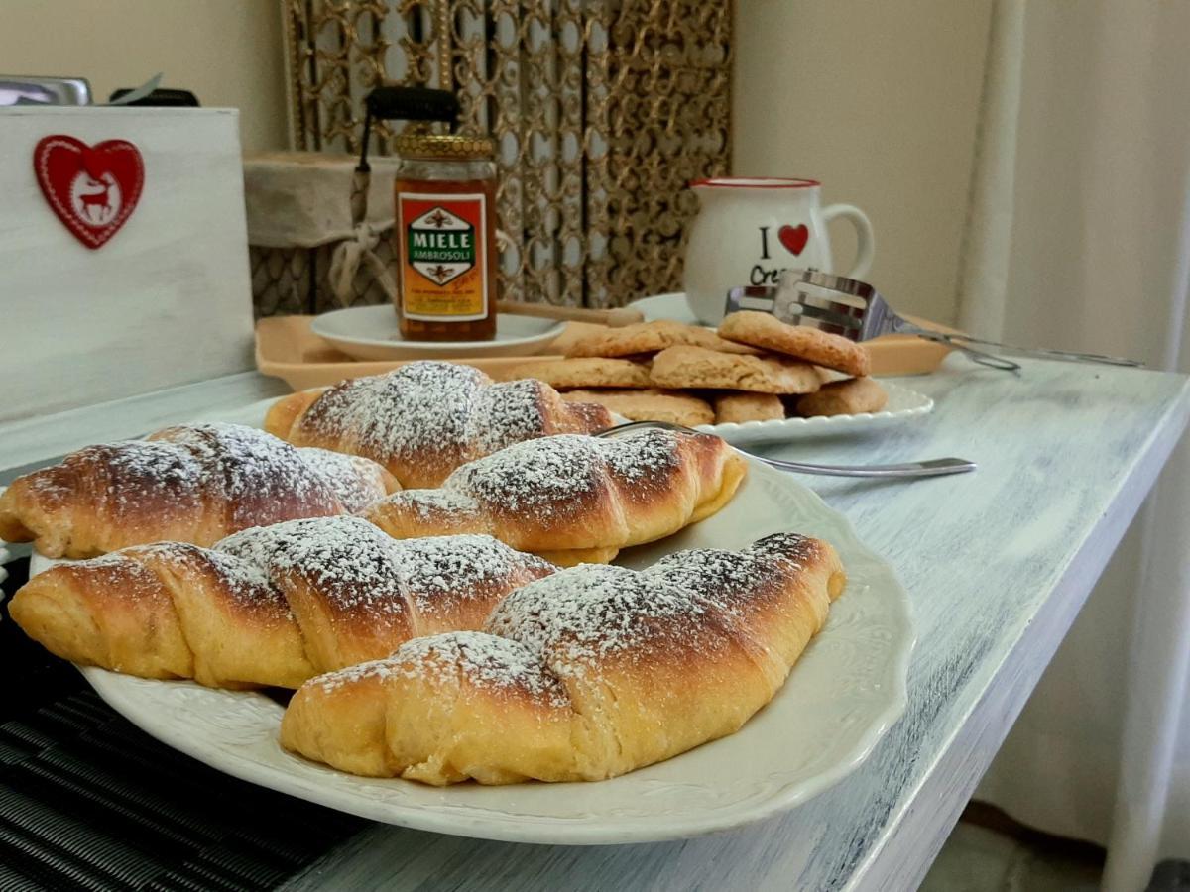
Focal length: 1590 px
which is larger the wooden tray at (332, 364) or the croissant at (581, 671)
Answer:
the wooden tray
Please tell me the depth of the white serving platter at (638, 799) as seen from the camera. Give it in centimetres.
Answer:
approx. 47.7 centimetres
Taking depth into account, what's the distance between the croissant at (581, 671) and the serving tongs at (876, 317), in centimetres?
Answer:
approx. 46.8 centimetres
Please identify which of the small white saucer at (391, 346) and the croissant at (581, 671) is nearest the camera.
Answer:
the croissant
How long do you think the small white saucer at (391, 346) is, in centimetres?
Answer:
approx. 14.0 centimetres
